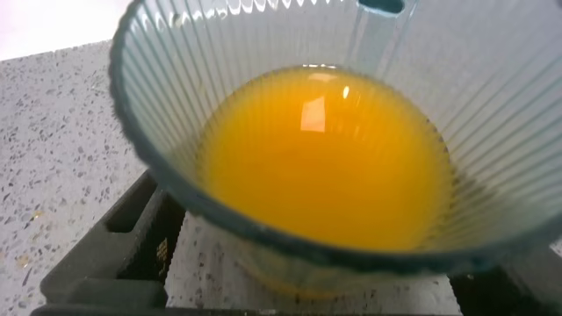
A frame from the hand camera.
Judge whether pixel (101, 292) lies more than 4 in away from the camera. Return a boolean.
False
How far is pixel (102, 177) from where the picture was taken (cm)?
~15.5 cm.
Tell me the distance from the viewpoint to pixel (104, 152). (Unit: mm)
~163 mm.
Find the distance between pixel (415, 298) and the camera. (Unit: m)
~0.125 m.
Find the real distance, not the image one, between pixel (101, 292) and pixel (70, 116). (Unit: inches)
~6.2 in.
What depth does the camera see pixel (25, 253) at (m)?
~0.133 m.
